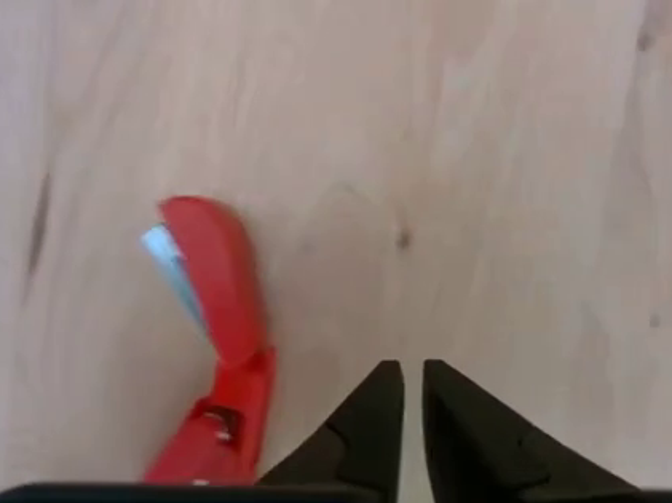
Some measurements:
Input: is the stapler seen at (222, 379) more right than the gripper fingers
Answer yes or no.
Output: No.
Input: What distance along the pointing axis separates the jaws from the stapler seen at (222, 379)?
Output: 1.1 centimeters.
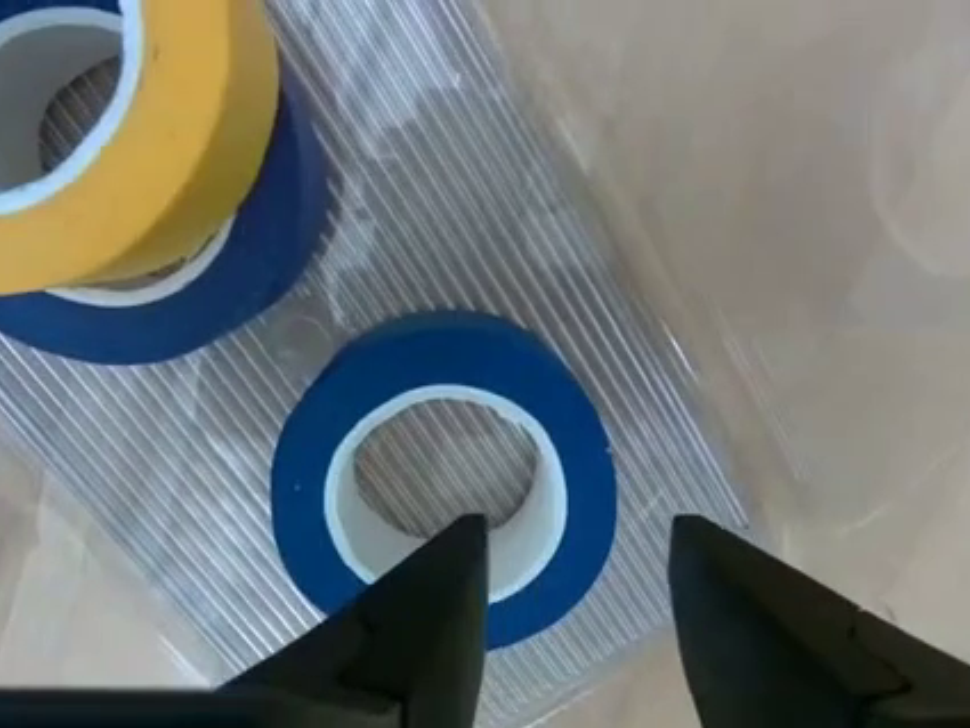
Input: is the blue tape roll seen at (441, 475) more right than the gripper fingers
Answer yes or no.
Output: No.
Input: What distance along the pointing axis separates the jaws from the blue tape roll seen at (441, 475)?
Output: 5.0 centimeters.
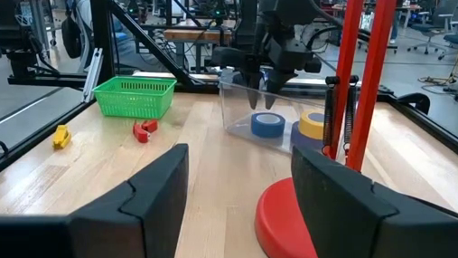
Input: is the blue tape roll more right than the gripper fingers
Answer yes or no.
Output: Yes.
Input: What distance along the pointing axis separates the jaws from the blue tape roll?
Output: 35.1 centimeters.
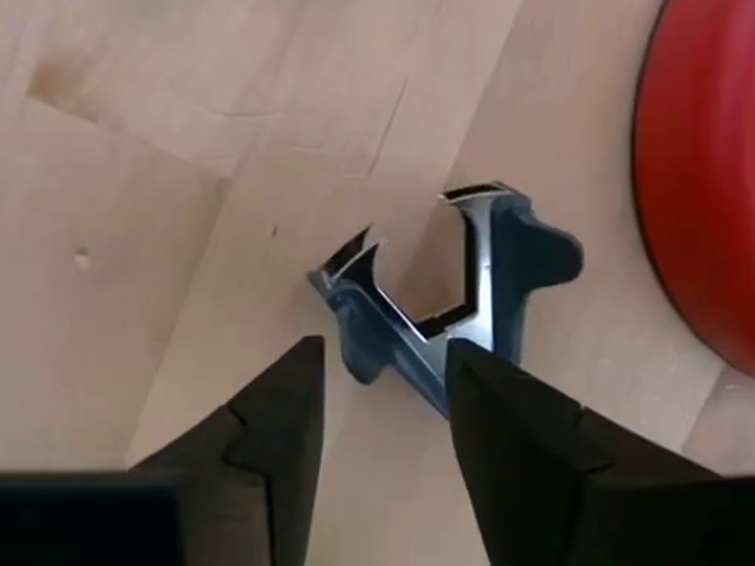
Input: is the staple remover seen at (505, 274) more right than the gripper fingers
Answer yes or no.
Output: Yes.
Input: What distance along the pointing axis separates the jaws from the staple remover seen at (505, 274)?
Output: 1.8 centimeters.
